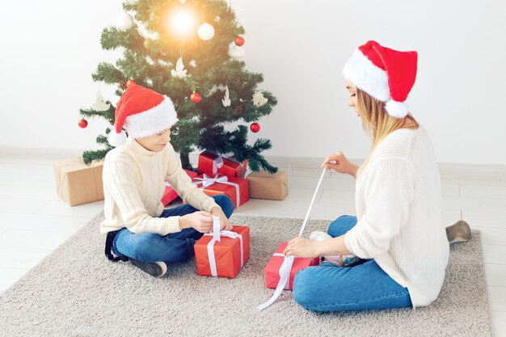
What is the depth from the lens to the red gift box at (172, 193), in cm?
288.3
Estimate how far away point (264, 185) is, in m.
2.959
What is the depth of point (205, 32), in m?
2.621
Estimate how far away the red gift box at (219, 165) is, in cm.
296.7
